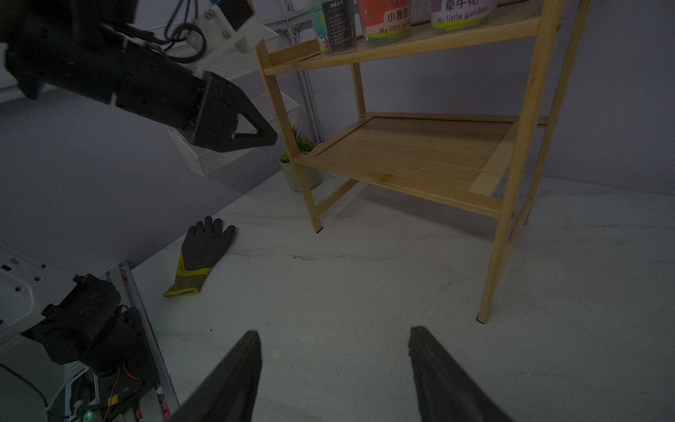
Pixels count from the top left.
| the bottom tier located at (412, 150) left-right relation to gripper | Right. |
